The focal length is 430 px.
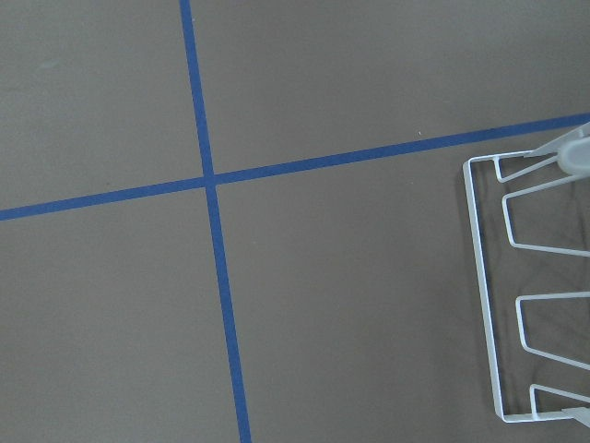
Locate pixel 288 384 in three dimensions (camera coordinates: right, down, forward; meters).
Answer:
(-0.006, 0.145, 0.386)

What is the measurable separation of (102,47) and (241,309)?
0.959 feet

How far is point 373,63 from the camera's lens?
406 mm

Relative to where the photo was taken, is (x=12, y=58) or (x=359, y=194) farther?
(x=12, y=58)

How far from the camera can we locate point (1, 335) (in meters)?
0.41

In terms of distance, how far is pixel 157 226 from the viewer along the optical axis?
15.96 inches

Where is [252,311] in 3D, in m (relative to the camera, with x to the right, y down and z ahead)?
(-0.039, 0.081, 0.393)

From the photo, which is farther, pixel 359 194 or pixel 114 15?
pixel 114 15

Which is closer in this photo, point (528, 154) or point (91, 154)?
point (528, 154)

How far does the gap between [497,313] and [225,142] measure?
293mm

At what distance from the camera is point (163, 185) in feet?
1.34

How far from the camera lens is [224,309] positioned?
395 mm

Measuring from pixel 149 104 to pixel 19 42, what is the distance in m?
0.15

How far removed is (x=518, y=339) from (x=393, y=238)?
140 millimetres

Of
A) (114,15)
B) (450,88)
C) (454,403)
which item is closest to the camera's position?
(454,403)

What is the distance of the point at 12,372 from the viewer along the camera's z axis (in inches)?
15.85

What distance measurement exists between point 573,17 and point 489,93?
10.9 centimetres

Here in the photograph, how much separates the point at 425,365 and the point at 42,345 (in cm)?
35.5

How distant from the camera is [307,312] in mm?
390

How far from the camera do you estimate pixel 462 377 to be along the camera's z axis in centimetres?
37.7

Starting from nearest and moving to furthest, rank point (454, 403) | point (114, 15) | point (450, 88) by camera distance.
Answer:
1. point (454, 403)
2. point (450, 88)
3. point (114, 15)

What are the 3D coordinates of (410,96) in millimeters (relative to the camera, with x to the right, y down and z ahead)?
(109, -119, 402)

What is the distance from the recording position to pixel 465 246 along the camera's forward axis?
0.39 meters
